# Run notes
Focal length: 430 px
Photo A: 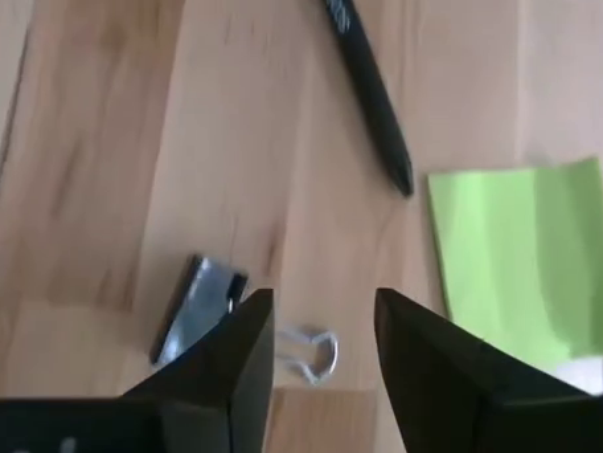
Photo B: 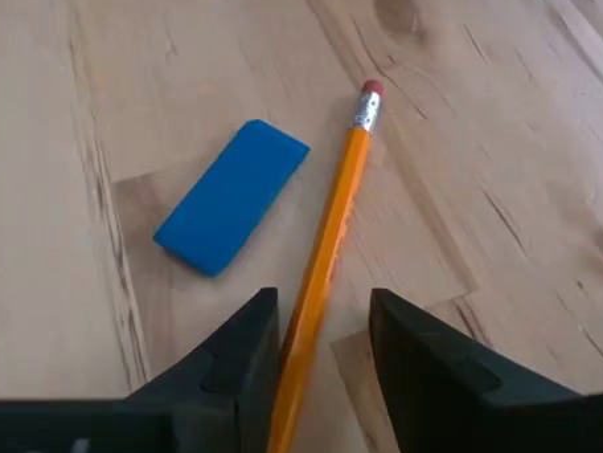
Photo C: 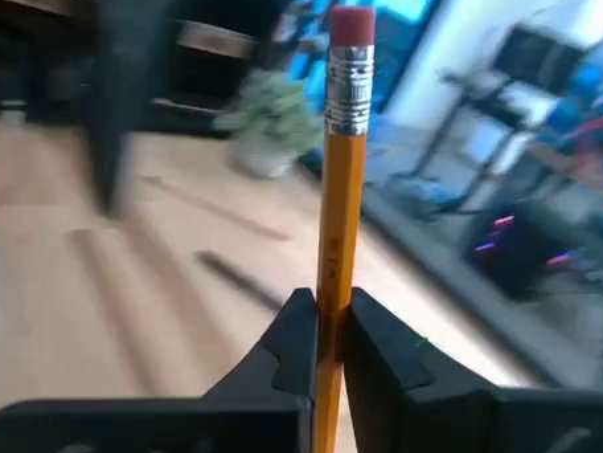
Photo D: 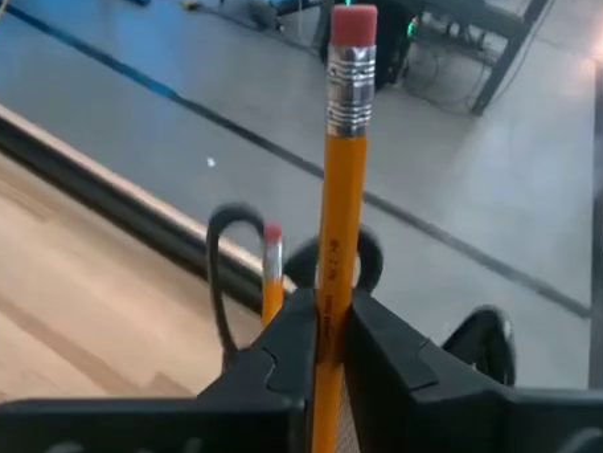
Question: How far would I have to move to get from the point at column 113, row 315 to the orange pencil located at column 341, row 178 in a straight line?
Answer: 23.7 cm

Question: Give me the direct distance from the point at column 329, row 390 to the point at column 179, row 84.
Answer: 219.2 cm

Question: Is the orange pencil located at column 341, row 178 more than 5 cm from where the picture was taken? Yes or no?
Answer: yes

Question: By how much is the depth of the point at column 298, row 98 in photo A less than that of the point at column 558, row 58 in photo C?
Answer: 259.6 cm

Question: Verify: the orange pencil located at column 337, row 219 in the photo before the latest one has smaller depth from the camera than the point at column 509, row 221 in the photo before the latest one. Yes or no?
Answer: yes

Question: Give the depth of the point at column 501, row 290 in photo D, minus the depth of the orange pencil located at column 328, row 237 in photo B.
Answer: 153.2 cm

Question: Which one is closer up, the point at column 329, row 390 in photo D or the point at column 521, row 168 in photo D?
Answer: the point at column 329, row 390 in photo D

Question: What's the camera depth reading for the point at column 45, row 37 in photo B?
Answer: 13.8 cm

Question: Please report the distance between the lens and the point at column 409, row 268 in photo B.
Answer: 11.5 cm

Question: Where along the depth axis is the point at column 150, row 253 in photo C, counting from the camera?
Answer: 39.2 cm

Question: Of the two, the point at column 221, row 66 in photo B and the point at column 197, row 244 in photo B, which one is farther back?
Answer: the point at column 221, row 66 in photo B

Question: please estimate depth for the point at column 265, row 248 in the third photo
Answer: 48.2 cm

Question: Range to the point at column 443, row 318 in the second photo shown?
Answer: 11.1 cm

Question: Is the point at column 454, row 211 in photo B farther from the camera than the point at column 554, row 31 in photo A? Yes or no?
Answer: no

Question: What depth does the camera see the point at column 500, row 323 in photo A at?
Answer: 15.6 cm

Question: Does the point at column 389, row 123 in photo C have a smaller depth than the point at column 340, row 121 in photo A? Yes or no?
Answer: no

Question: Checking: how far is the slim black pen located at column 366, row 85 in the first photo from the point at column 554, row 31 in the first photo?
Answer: 9.8 cm

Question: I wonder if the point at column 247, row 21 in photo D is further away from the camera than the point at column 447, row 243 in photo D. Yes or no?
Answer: yes

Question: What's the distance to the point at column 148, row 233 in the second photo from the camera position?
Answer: 11.4 cm

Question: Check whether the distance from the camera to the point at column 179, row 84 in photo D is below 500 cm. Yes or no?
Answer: yes

